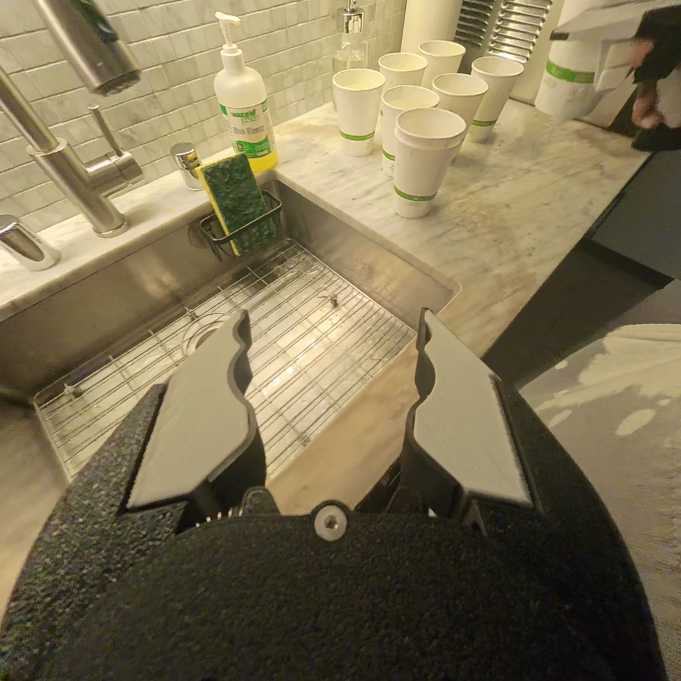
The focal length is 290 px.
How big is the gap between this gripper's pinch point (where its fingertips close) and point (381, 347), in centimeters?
40.0

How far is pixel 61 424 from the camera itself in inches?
18.41

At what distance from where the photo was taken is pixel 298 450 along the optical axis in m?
0.449

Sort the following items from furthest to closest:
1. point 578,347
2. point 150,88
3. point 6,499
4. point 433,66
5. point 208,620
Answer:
point 578,347, point 433,66, point 150,88, point 6,499, point 208,620

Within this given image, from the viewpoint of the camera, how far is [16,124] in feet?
1.072

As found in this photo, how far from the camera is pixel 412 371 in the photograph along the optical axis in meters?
0.330

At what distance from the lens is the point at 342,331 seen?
56.4 centimetres

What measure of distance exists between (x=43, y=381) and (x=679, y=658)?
0.730 metres

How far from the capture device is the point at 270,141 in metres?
0.510

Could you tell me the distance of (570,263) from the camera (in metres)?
1.605

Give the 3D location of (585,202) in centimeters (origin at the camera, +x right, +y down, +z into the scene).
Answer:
(41.8, -23.5, 48.7)

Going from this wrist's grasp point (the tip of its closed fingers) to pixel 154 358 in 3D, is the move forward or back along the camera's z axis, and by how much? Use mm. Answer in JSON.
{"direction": "forward", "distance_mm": 379}

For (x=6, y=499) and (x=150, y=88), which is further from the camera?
(x=150, y=88)

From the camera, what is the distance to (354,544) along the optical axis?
0.163 ft

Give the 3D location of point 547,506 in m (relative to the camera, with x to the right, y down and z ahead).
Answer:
(0.042, 0.034, 0.058)

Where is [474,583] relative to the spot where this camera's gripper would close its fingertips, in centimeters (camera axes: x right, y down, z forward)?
(2.1, 5.3, -10.8)

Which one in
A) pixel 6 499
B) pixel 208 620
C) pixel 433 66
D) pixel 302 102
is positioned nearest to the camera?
pixel 208 620

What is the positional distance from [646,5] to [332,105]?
590 mm

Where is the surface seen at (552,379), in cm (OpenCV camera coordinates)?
(18.3, 3.4, 24.7)

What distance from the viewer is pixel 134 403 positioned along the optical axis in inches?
19.18

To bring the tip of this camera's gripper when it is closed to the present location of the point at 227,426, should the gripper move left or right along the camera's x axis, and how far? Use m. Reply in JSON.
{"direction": "left", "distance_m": 0.029}

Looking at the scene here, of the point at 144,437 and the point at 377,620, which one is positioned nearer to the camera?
the point at 377,620

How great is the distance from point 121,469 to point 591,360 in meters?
0.309

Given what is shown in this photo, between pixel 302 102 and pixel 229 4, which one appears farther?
pixel 302 102

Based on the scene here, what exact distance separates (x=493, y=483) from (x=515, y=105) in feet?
3.042

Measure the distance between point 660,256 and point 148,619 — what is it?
2.184 metres

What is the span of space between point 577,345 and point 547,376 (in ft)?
4.656
